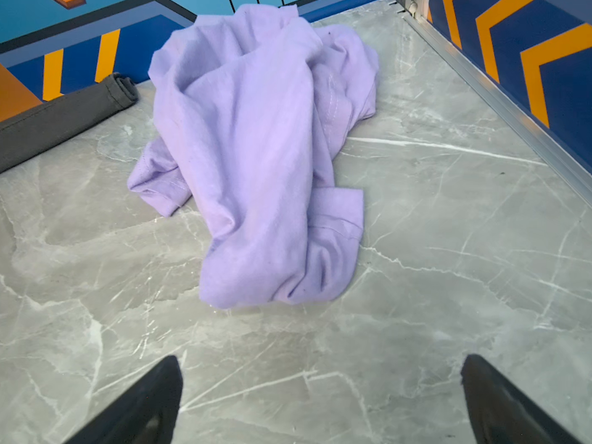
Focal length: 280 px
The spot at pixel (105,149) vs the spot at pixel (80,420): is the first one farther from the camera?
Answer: Yes
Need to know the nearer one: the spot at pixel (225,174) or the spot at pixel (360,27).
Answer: The spot at pixel (225,174) sits closer.
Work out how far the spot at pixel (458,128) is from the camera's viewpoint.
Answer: Looks like 24.3 cm.
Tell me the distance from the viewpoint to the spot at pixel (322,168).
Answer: I'd say 22.9 cm.
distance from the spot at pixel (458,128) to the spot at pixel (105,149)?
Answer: They're about 39.3 cm apart.
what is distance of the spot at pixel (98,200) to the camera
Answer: Maybe 31.4 cm.
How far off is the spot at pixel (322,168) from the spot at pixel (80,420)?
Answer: Somewhere around 23.1 cm.
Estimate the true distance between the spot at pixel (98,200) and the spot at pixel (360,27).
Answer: Straight line: 37.2 cm.
